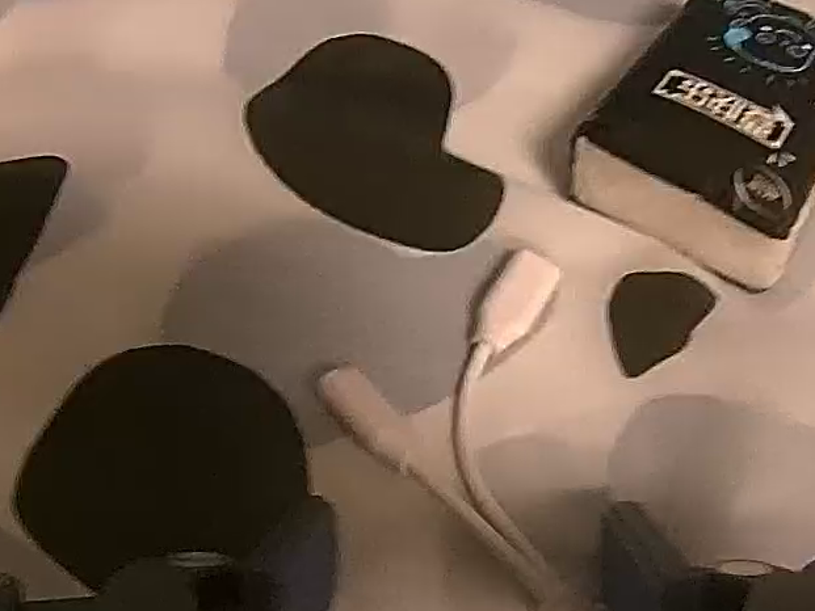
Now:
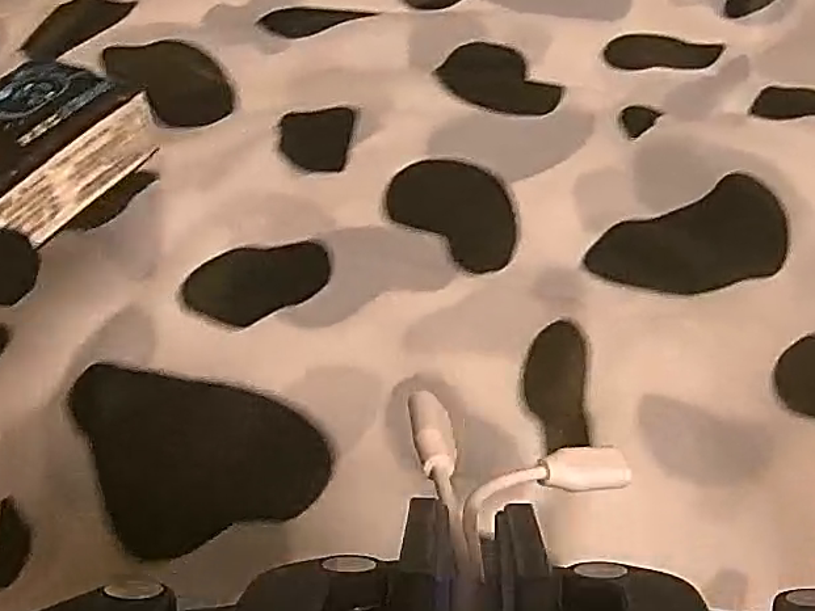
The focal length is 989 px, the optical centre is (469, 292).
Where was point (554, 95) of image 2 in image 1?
[482, 194]
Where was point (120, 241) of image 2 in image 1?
out of view
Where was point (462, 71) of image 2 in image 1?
[312, 101]
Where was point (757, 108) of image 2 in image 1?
out of view
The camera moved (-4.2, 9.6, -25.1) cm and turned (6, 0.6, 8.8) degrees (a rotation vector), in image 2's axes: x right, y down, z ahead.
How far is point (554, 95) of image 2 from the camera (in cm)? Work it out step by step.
Match in image 1: (482, 194)
Lens distortion: small
Corrected for the turn = (482, 194) rotated by (-6, -0.6, -8.8) degrees = (464, 297)
Shift in y = 297 - 95 = 202 px
Pixels from centre = 297 - 292 = 5 px
Depth = (focal length * move down - pixels from centre * move ahead) / shift = (989 * 9.6 - 5 * (-25.1)) / 202 = (9494.4 - (-125.5)) / 202 = 9619.9 / 202 = 47.6 cm
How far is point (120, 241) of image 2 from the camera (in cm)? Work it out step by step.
Match in image 1: out of view, so can't triangulate
Depth by eye ~ 39.8 cm
